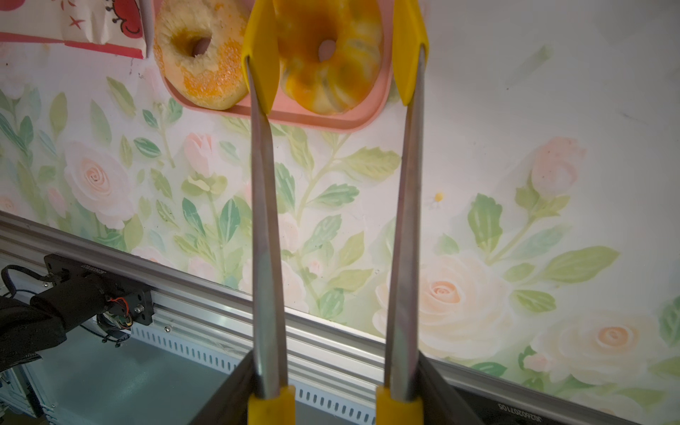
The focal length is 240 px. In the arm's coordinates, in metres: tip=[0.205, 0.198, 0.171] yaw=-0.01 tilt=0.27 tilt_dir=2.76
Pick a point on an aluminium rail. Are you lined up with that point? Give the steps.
Aluminium rail: at (331, 331)
Spot straight below the gripper: (375, 218)
Gap right in the picture ≈ -0.045 m
Gap up in the picture ≈ -0.146 m
Picture right, in the arm's axes = (cos(yaw), sin(yaw)) = (cos(-0.01), sin(-0.01)) = (1.000, -0.010)
Picture up, in the arm's axes = (-sin(yaw), cos(yaw)) = (0.010, 1.000)
Move = gap right * picture right + gap up * picture up = -0.045 * (1.000, -0.010) + (-0.146) * (0.010, 1.000) = (-0.046, -0.146) m
New position = tip + move = (0.205, 0.198) + (-0.046, -0.146) = (0.159, 0.052) m
Length of the move = sqrt((-0.046)^2 + (-0.146)^2) = 0.153 m
Lined up (within 0.02 m)? 0.153 >= 0.02, so no
